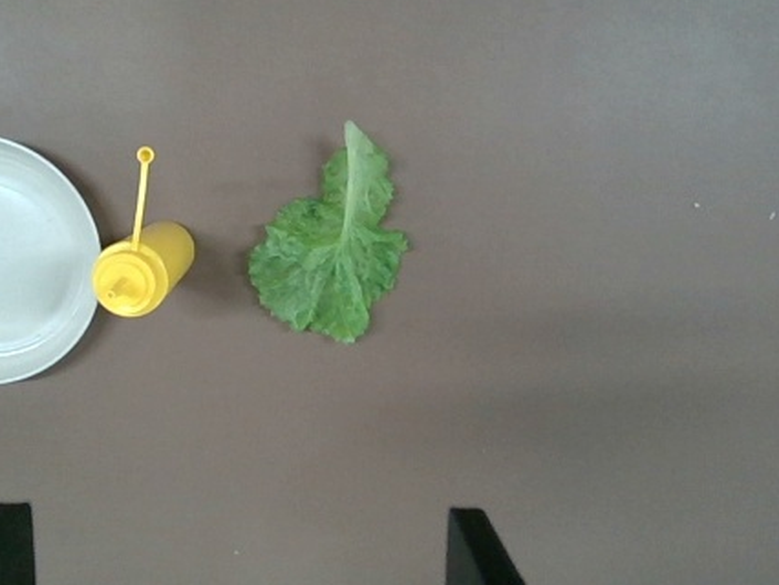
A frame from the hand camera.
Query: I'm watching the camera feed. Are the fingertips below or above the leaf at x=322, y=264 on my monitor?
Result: In the photo, the fingertips are below the leaf at x=322, y=264.
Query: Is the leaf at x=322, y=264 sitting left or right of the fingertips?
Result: The leaf at x=322, y=264? right.
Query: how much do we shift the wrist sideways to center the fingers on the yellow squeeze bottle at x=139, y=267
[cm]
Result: From here, 7.8 cm left.
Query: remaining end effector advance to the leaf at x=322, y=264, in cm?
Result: About 39.5 cm, forward only.
